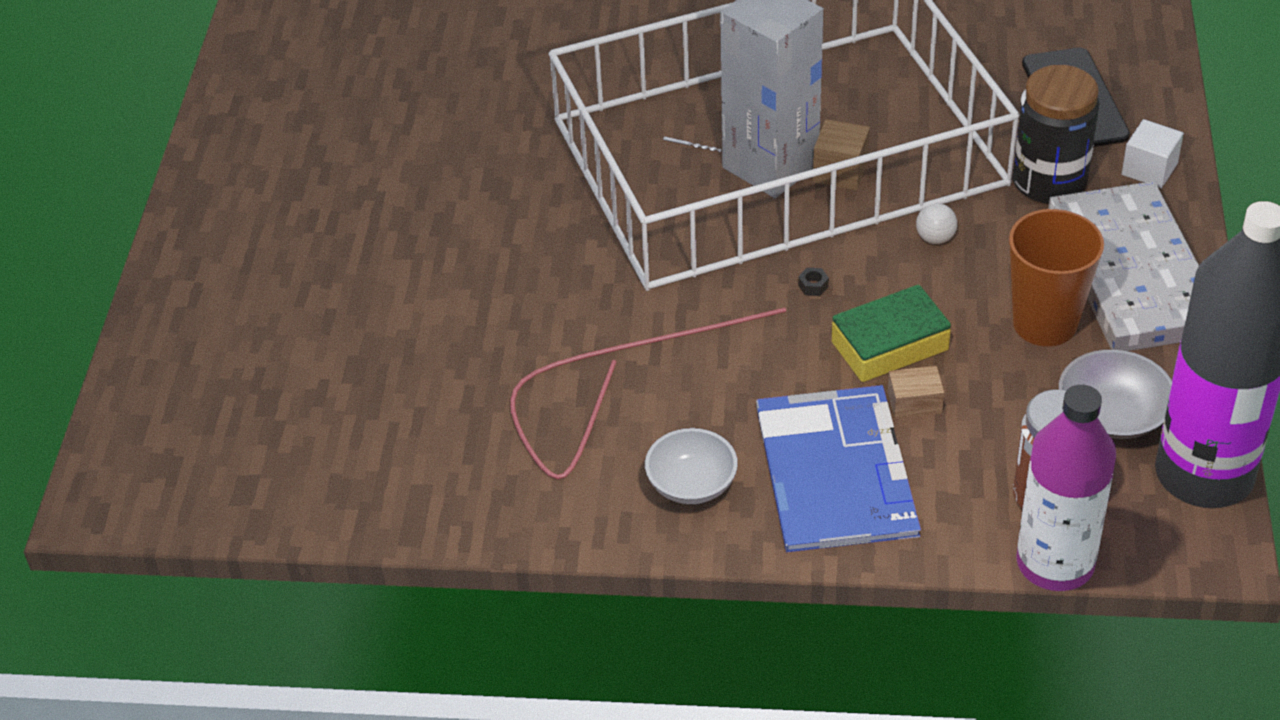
- What's the camera depth reading for the block at pixel (915,392)?
- Around 6.4 feet
- What depth would a depth sensor at the camera report for the ball at pixel (936,223)?
- Around 6.8 feet
- Give the depth of the sponge at pixel (890,332) relative to the camera.
- Around 6.5 feet
- does the book at pixel (836,469) sit further than 10 feet away from the lens
- No
